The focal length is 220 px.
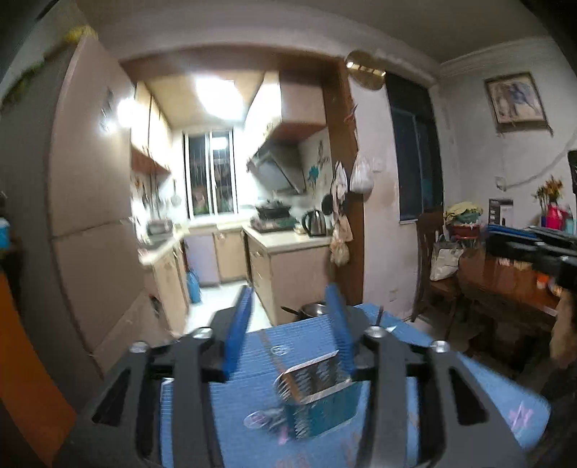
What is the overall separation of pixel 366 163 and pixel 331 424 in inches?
52.64

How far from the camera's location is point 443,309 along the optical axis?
1615 millimetres

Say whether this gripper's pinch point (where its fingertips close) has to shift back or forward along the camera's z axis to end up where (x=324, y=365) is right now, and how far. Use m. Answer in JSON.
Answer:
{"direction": "forward", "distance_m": 0.198}

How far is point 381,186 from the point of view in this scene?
4.566 ft

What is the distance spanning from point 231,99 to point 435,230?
8.346 ft

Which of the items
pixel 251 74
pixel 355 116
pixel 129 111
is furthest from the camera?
pixel 251 74

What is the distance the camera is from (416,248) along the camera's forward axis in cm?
161.4

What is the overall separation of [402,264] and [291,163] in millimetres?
1383

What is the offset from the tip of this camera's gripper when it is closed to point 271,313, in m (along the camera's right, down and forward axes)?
(-0.154, 0.601, 1.649)

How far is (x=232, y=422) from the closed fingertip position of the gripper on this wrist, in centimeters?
38.8

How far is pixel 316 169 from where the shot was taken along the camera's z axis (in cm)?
186.0

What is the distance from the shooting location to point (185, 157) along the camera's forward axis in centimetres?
293.2

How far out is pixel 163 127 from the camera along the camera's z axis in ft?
7.05

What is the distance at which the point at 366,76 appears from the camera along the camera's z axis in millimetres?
1224

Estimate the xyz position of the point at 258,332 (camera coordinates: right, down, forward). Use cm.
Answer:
(-9.7, 29.4, 63.7)

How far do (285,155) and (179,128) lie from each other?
194.1 cm

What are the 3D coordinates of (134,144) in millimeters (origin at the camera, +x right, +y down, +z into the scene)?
(-1206, -729, 1291)

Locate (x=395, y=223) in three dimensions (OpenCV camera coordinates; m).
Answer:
(0.773, -0.107, 1.486)

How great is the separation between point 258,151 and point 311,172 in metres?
0.67

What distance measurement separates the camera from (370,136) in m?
1.31

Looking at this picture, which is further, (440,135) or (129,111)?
(440,135)

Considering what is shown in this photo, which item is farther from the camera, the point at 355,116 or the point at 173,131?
the point at 173,131

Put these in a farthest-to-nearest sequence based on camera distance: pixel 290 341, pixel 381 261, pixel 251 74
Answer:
pixel 251 74 → pixel 381 261 → pixel 290 341

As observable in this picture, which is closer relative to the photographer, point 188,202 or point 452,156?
point 452,156

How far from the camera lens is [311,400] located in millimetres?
248

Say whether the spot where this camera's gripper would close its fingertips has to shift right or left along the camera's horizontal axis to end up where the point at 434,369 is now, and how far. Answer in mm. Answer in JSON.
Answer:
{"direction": "right", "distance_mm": 49}

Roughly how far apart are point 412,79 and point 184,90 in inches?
90.11
